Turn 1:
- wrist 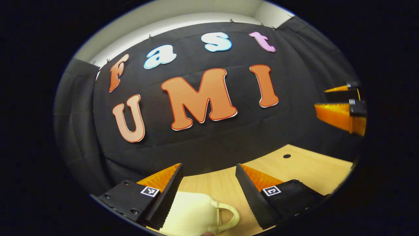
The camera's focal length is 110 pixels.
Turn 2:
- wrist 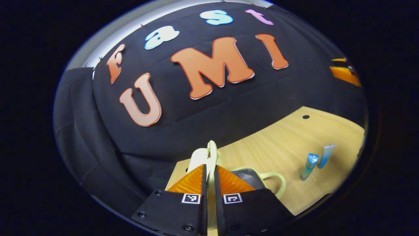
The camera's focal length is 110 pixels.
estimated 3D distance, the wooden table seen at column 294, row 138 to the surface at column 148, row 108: 0.911 metres.
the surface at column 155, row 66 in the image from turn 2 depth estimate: 0.480 metres.
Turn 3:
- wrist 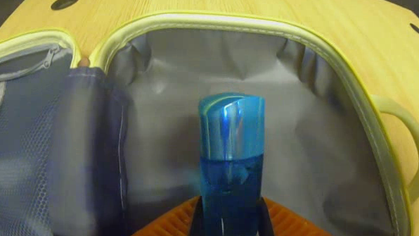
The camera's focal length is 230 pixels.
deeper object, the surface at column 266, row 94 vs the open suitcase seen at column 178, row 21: The surface at column 266, row 94.
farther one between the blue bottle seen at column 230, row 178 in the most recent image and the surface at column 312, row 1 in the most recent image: The surface at column 312, row 1 in the most recent image.
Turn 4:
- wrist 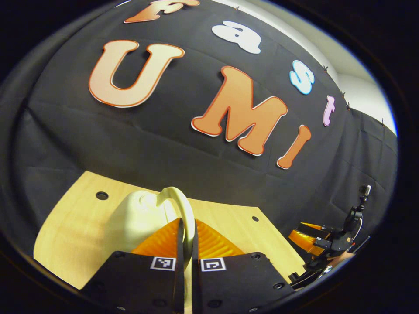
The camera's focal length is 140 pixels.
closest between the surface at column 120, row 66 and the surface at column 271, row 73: The surface at column 120, row 66.
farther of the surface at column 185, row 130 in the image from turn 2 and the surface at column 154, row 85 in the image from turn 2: The surface at column 185, row 130 in the image from turn 2.
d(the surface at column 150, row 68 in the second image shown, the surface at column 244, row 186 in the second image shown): 0.703 metres.
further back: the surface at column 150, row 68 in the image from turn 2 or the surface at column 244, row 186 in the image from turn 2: The surface at column 150, row 68 in the image from turn 2.
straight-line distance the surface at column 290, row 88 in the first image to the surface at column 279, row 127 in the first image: 0.347 metres.
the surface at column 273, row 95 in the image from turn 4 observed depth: 0.541 metres.
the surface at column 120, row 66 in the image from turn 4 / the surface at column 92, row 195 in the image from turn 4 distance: 0.646 metres.
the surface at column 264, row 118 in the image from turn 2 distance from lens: 0.651 metres.
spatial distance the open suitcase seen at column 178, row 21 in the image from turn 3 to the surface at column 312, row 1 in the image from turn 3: 0.357 metres.
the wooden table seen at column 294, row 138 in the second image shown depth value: 0.451 metres.
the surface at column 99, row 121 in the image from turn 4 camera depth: 0.415 metres.
